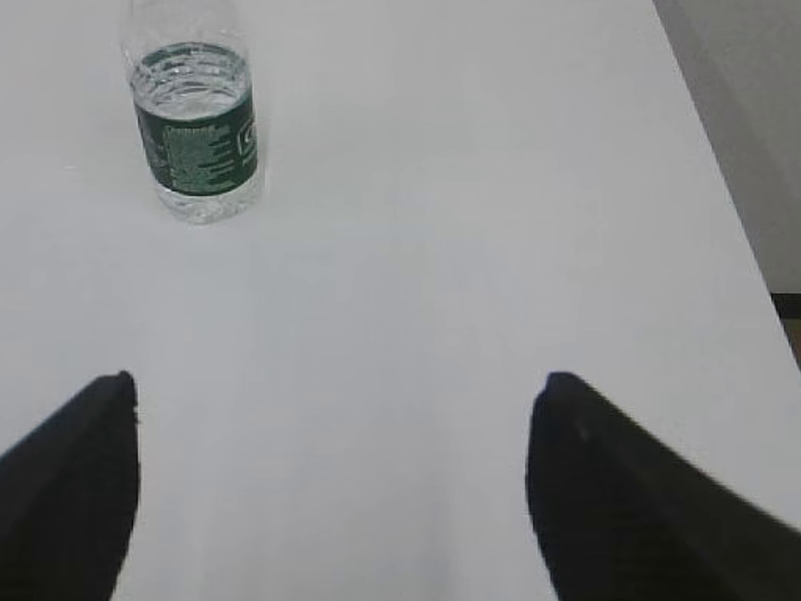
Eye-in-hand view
From the green label at (206, 156), the jaws are off to the right as seen in the photo.
The correct sideways move for the gripper to avoid the bottle at (182, 43) is to the right.
